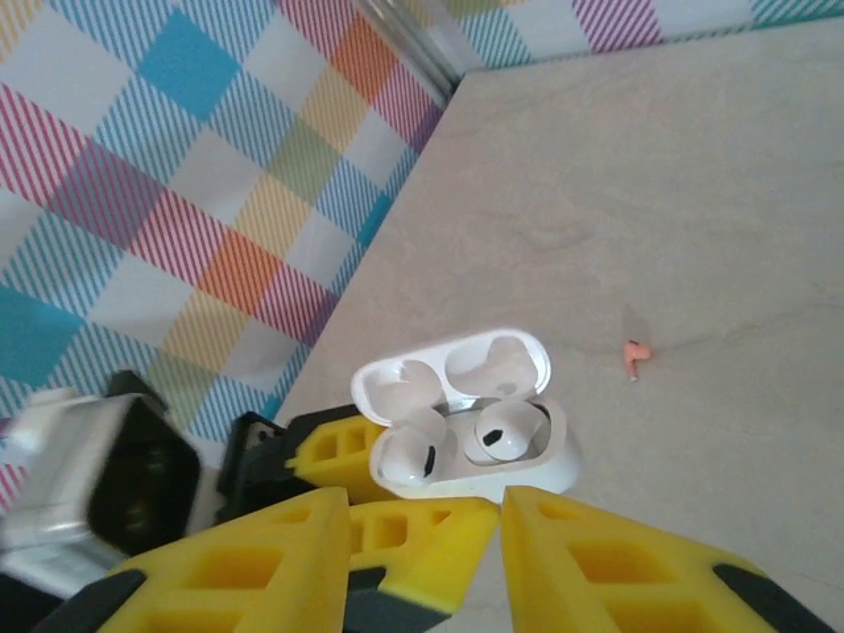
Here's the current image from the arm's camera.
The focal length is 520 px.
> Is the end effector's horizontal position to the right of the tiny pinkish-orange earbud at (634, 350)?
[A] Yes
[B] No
B
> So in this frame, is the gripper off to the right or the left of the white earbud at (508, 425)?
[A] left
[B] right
A
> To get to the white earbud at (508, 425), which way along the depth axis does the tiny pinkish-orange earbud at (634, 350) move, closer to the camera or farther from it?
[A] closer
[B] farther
A
